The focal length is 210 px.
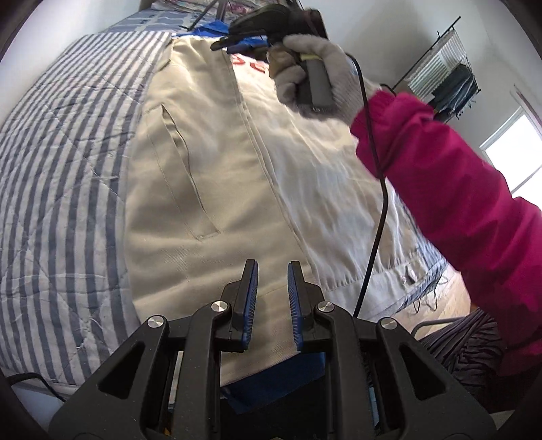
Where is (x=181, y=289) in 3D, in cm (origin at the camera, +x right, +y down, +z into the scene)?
(-5.8, 4.8, 12.3)

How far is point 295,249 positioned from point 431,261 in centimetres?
36.7

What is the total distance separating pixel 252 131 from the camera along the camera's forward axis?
0.23 m

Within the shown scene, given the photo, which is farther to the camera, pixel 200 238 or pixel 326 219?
pixel 326 219

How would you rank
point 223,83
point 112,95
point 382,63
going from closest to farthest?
point 112,95
point 223,83
point 382,63

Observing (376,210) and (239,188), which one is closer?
(239,188)

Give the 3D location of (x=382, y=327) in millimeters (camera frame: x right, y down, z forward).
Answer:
(42, 42, 62)

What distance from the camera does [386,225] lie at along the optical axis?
29.6 cm

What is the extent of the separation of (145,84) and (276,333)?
0.35 metres

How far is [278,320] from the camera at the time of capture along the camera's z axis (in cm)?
13.4

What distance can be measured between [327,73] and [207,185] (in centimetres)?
16.5

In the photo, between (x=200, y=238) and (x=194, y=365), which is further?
(x=200, y=238)

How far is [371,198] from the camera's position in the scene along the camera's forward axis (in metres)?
0.30

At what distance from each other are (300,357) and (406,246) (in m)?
0.28

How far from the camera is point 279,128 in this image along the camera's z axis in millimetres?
266

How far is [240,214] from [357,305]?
15.4 cm

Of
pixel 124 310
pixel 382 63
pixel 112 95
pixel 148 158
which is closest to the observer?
pixel 124 310

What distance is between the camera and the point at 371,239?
25.8cm

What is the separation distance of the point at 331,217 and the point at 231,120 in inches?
6.52

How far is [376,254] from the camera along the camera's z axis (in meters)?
0.25

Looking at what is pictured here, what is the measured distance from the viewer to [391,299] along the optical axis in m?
0.23

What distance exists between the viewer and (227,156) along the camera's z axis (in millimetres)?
200

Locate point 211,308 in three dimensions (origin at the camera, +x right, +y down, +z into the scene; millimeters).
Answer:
(-24, 38, 77)
